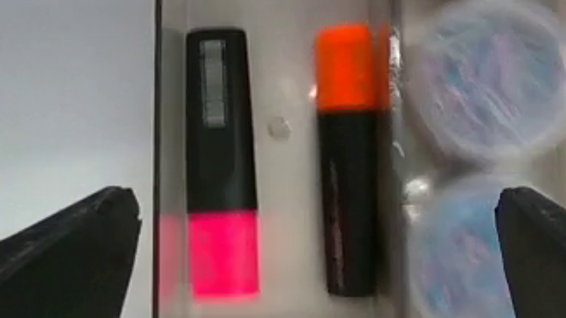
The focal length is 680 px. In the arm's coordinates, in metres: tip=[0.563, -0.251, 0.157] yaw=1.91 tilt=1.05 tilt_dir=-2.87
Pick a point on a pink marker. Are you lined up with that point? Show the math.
Pink marker: pixel (223, 207)
Spot straight below the gripper: (295, 217)
Gap right in the picture ≈ -0.027 m
Gap up in the picture ≈ 0.003 m
Picture right, in the arm's axes = (cos(yaw), sin(yaw)) = (cos(1.91), sin(1.91)) = (-0.333, 0.943)
Picture up, in the arm's axes = (-sin(yaw), cos(yaw)) = (-0.943, -0.333)
Move = gap right × picture right + gap up × picture up = -0.027 × (-0.333, 0.943) + 0.003 × (-0.943, -0.333) = (0.006, -0.026) m
Target = tip + move = (0.563, -0.251) + (0.006, -0.026) = (0.569, -0.277) m
Length of the move = √(0.006² + (-0.026)²) = 0.027 m
Lined up (within 0.02 m)? 0.027 ≥ 0.02, so no
